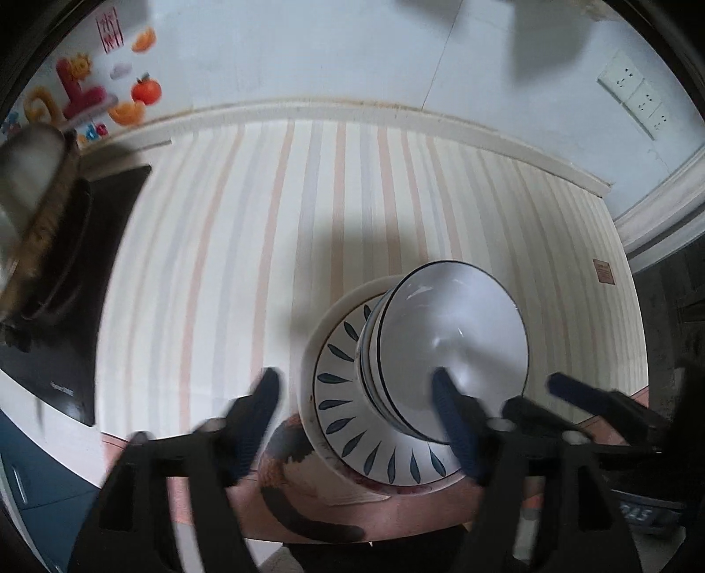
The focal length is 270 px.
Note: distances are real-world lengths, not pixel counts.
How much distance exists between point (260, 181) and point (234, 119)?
5.48 inches

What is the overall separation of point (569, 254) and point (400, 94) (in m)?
0.368

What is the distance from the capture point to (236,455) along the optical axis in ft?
0.216

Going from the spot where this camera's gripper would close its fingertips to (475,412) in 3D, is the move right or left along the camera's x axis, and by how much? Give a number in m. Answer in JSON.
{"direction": "right", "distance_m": 0.041}

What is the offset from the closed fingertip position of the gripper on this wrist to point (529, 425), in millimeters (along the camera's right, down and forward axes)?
(81, 23, -33)

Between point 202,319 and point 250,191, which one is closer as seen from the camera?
point 202,319

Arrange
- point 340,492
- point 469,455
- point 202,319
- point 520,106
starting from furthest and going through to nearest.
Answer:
point 520,106, point 202,319, point 340,492, point 469,455

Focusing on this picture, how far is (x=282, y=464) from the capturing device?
20.7 centimetres

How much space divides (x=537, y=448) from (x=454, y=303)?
12.9cm

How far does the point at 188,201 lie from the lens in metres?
0.281

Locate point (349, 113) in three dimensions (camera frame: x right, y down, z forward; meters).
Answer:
(-0.011, -0.277, 0.329)

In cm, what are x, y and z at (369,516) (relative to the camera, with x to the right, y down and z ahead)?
(1.2, 20.8, 20.1)

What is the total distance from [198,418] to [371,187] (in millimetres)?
326

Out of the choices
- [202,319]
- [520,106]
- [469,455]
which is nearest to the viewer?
[469,455]

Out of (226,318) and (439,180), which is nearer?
(226,318)

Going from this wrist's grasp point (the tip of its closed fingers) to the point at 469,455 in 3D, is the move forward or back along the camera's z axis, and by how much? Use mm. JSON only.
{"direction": "back", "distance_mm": 61}

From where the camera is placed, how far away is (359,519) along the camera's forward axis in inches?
7.82

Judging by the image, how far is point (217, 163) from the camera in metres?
0.303

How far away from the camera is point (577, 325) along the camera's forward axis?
0.303 m

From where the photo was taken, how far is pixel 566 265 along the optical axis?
1.094ft

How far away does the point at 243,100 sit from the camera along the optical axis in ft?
0.948

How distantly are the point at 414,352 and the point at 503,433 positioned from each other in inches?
4.16

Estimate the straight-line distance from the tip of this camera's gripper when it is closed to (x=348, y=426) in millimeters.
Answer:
96

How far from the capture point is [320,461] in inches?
8.31

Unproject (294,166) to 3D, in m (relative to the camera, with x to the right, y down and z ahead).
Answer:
(-0.081, -0.176, 0.314)

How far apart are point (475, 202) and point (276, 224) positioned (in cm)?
26.8

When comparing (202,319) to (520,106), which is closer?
(202,319)
